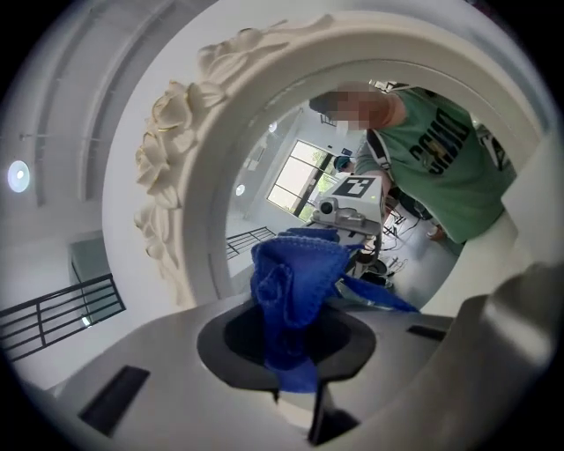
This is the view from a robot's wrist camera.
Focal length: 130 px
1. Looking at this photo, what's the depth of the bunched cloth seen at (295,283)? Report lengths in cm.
~8.2 cm
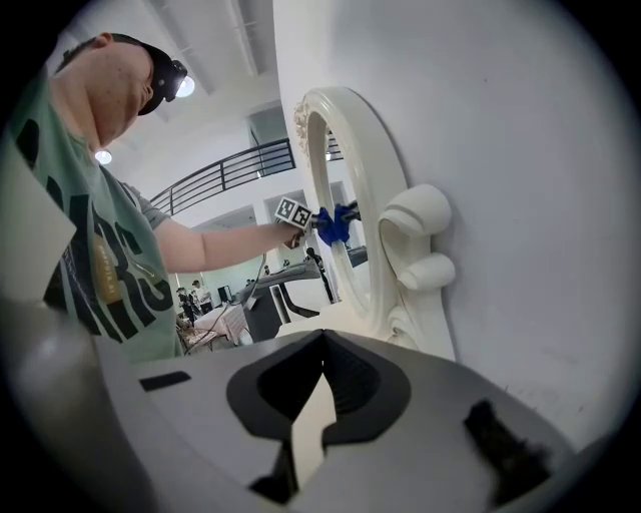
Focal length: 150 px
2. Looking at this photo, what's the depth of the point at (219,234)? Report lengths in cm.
~39.7 cm
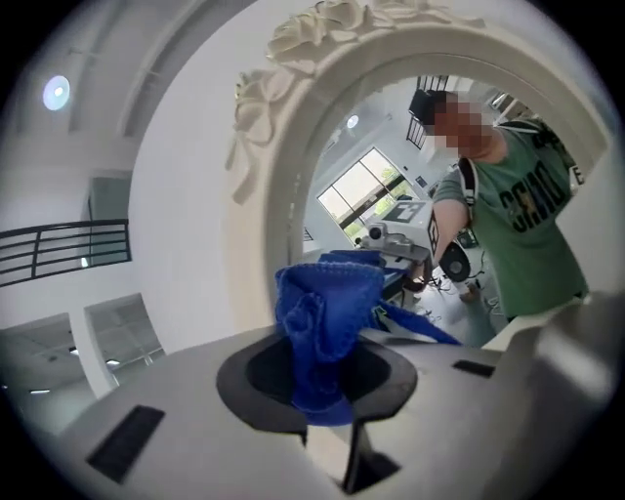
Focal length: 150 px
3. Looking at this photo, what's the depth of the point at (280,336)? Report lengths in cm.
~8.0 cm
